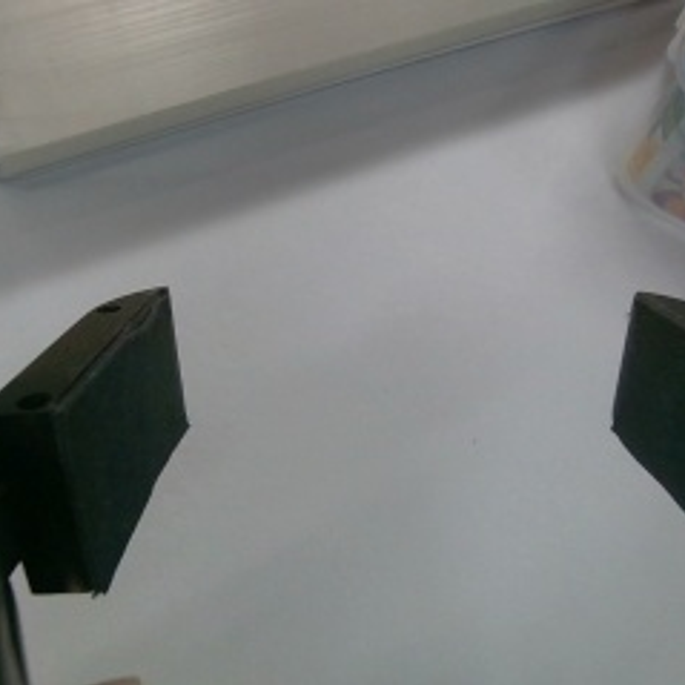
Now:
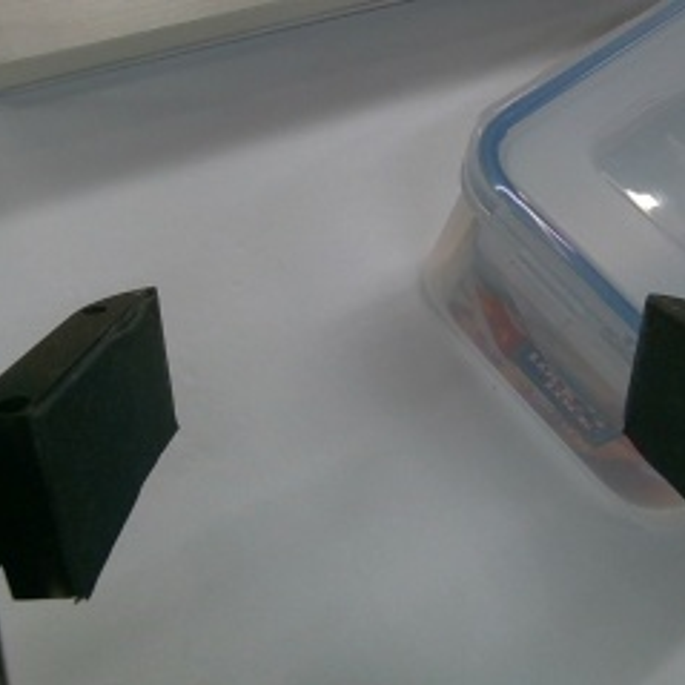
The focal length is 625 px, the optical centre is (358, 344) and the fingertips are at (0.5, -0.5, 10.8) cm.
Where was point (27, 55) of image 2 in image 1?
[37, 144]
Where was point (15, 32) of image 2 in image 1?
[28, 125]
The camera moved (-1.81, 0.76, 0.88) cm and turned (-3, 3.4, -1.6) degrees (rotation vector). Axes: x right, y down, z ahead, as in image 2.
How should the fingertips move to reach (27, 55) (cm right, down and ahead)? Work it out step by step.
Match in image 1: (37, 144)
Lens distortion: small
With the camera's turn undone = (37, 144) rotated by (3, -3.4, 1.6) degrees = (-12, 90)
Shift in x = -12 - 27 = -39 px
Pixels from centre = -12 - 358 = -370 px
Depth = (focal length * move right - pixels from centre * move ahead) / shift = (625 * (-1.81) - (-370) * 0.88) / (-39) = (-1131.25 - (-325.6)) / (-39) = -805.65 / (-39) = 20.7 cm
Right of the camera ≈ -11.2 cm
Down from the camera ≈ -9.6 cm
Offset = (right, down, depth) - fingertips = (-11.2, -9.6, 20.7) - (0.5, -0.5, 10.8) = (-11.7, -9.1, 9.9) cm
Between the fingers? no
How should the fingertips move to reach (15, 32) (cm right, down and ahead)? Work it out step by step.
Match in image 1: (28, 125)
Lens distortion: small
With the camera's turn undone = (28, 125) rotated by (3, -3.4, 1.6) degrees = (-21, 69)
Shift in y = 69 - 32 = 37 px
Pixels from centre = 69 - 344 = -275 px
Depth = (focal length * move down - pixels from centre * move ahead) / shift = (625 * 0.76 - (-275) * 0.88) / 37 = (475 - (-242)) / 37 = 717 / 37 = 19.4 cm
Right of the camera ≈ -10.8 cm
Down from the camera ≈ -9.8 cm
Offset = (right, down, depth) - fingertips = (-10.8, -9.8, 19.4) - (0.5, -0.5, 10.8) = (-11.3, -9.3, 8.6) cm
Between the fingers? no
